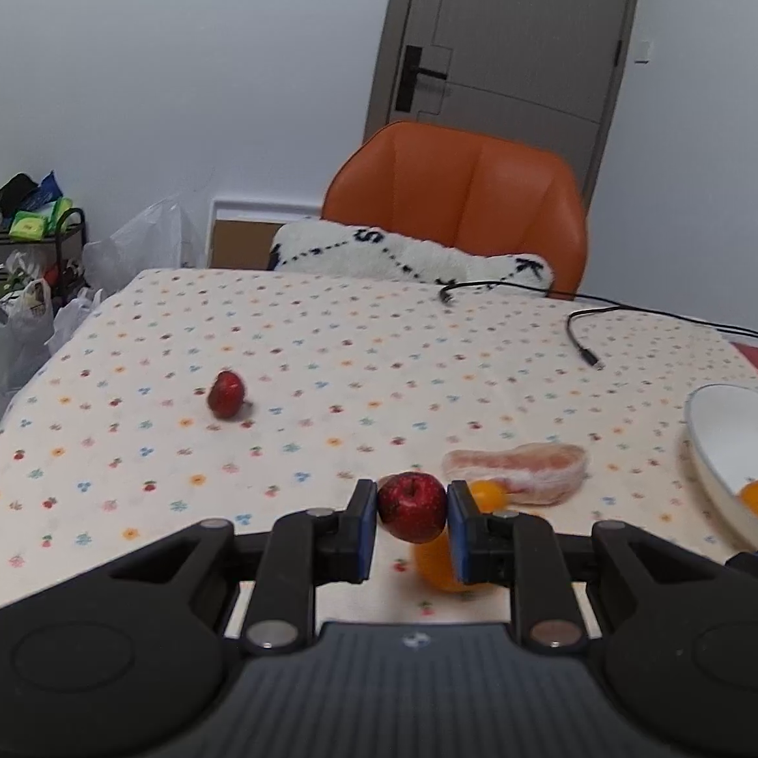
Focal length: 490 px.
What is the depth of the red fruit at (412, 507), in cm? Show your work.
Actual size ~ 2.1 cm
Endpoints: (412, 472), (412, 542)
Apparent size = 542 - 472 = 70 px
Distance from the camera = focal length * actual size / apparent size = 490 * 2.1 / 70 = 14.7 cm
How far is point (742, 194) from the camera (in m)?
0.973
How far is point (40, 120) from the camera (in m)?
1.150
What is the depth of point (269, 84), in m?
1.315
